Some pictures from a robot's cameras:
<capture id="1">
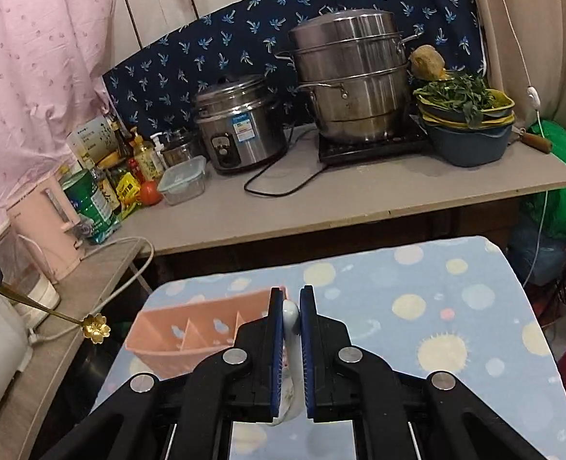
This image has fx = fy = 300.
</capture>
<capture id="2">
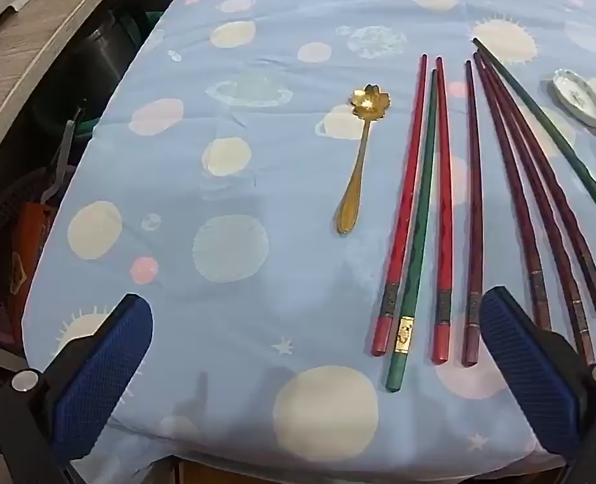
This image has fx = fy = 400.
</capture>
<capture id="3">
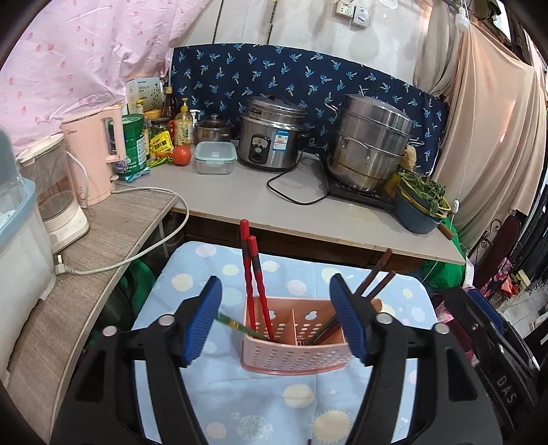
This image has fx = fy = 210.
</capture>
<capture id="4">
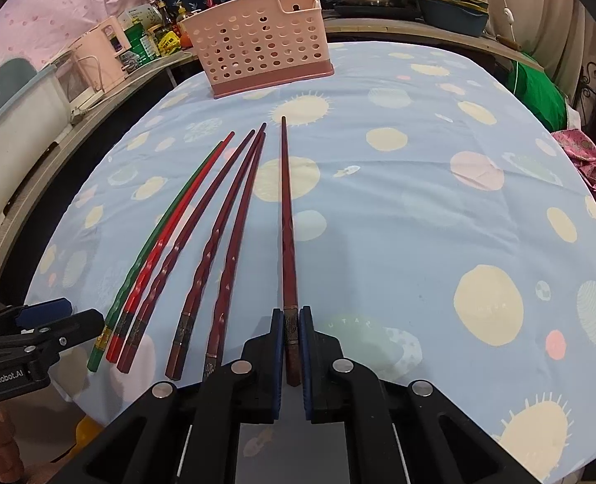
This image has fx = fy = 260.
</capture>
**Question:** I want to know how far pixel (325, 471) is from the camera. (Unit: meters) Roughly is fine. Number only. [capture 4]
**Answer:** 0.08

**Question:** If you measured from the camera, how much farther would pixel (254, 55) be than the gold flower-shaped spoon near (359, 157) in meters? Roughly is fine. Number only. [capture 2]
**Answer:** 0.07

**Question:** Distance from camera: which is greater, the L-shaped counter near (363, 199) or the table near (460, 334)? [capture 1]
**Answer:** L-shaped counter

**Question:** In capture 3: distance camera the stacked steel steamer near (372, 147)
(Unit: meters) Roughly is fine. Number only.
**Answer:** 0.59

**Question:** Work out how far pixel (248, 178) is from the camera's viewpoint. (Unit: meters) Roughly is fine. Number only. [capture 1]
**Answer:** 0.84

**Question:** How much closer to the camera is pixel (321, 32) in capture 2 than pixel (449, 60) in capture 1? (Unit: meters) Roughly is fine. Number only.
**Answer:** 0.41

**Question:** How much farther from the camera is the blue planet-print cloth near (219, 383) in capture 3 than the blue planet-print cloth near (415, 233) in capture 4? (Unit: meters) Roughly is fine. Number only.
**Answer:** 0.11

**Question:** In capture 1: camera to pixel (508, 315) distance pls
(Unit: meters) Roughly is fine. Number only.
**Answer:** 0.30

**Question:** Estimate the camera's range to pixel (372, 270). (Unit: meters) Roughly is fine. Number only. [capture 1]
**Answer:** 0.46

